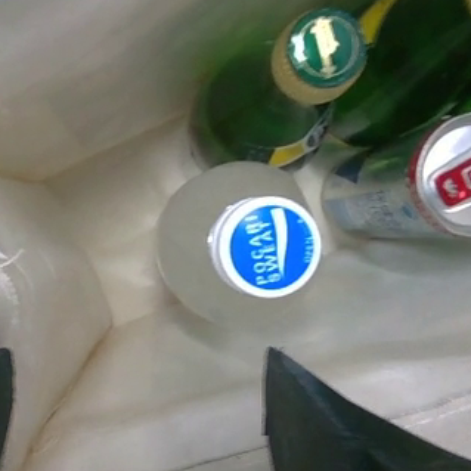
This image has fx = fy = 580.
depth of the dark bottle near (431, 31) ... 8.9 inches
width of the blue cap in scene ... 1.3 inches
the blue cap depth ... 6.6 inches
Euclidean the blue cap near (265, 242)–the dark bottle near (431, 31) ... 5.1 inches
